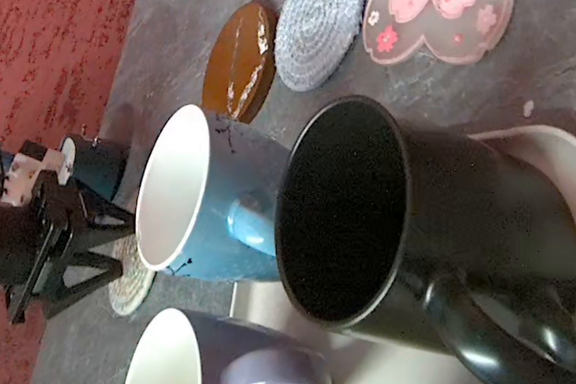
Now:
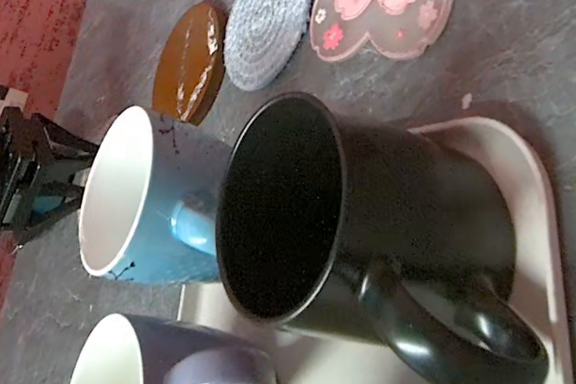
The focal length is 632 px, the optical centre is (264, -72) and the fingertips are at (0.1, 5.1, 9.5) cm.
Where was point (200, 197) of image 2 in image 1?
[255, 197]
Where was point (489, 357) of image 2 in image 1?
[556, 370]
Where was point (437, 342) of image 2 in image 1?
[505, 353]
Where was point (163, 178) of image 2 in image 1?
[220, 177]
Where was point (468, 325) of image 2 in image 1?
[535, 337]
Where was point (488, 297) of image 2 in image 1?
[554, 309]
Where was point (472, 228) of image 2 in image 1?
[537, 239]
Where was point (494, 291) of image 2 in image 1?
[561, 304]
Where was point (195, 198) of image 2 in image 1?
[250, 198]
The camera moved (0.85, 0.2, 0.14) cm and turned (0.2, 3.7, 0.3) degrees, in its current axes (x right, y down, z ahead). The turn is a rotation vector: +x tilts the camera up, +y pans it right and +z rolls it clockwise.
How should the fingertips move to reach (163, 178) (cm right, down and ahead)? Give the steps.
In image 1: (220, 177)
Lens distortion: small
With the camera's turn undone = (220, 177) rotated by (-0.2, -3.7, -0.3) degrees = (180, 182)
Parallax in x = 180 - 163 = 17 px
Pixels from centre = 180 - 264 = -84 px
Depth = (focal length · move right - pixels from centre · move ahead) / parallax = (632 · 0.85 - (-84) · 0.14) / 17 = (537.2 - (-11.76)) / 17 = 548.96 / 17 = 32.3 cm
Right of the camera ≈ -5.2 cm
Down from the camera ≈ 11.9 cm
Offset = (right, down, depth) - fingertips = (-5.2, 11.9, 32.3) - (0.1, 5.1, 9.5) = (-5.3, 6.8, 22.8) cm
Is that point where the fingertips would close? no
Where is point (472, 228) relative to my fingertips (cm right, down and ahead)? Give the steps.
In image 1: (537, 239)
Lens distortion: small
With the camera's turn undone = (537, 239) rotated by (-0.2, -3.7, -0.3) degrees = (492, 233)
Parallax in x = 492 - 472 = 20 px
Pixels from centre = 492 - 264 = 228 px
Depth = (focal length · move right - pixels from centre · move ahead) / parallax = (632 · 0.85 - 228 · 0.14) / 20 = (537.2 - 31.92) / 20 = 505.28 / 20 = 25.3 cm
Right of the camera ≈ 8.3 cm
Down from the camera ≈ 11.2 cm
Offset = (right, down, depth) - fingertips = (8.3, 11.2, 25.3) - (0.1, 5.1, 9.5) = (8.2, 6.1, 15.8) cm
Is that point where the fingertips would close? no
